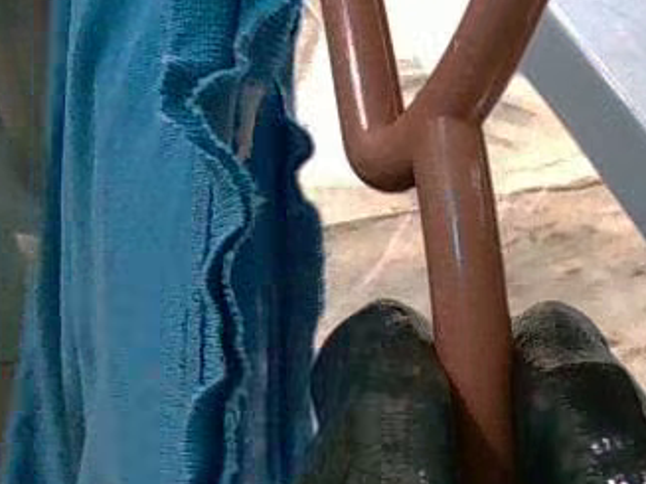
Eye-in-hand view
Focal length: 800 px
The distance of the pink bar at (453, 218) from the point at (613, 180) is about three hundred thirty-one millimetres.
Measured from the camera, the point at (453, 431) is sixty-eight millimetres away.
The distance between the lens and the pink bar at (453, 218) is eighty-three millimetres.
